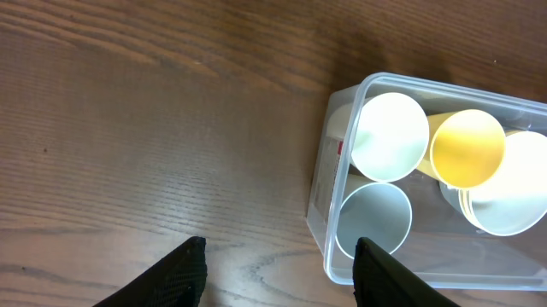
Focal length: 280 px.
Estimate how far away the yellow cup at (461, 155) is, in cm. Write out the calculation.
Actual size ≈ 7.3 cm
Edges: (455, 187), (471, 110)
Size in the image = √((471 − 455)² + (187 − 110)²) = 79 px
Depth = focal length × actual size / size in the image = 280 × 7.3 / 79 = 25.9 cm
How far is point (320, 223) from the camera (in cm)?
27.6
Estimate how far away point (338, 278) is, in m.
0.242
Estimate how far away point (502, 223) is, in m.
0.326
